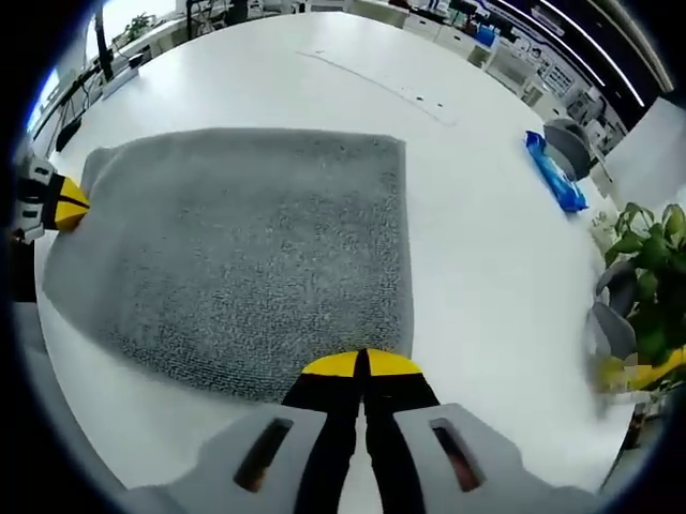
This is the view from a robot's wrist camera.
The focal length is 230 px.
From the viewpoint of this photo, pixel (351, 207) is 14.3 cm away.
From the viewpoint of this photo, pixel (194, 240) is 11.6 cm away.
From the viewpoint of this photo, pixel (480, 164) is 22.3 cm away.
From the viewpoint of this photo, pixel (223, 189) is 13.2 cm away.
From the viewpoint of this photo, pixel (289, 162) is 15.0 cm away.
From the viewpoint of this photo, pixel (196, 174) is 13.3 cm away.
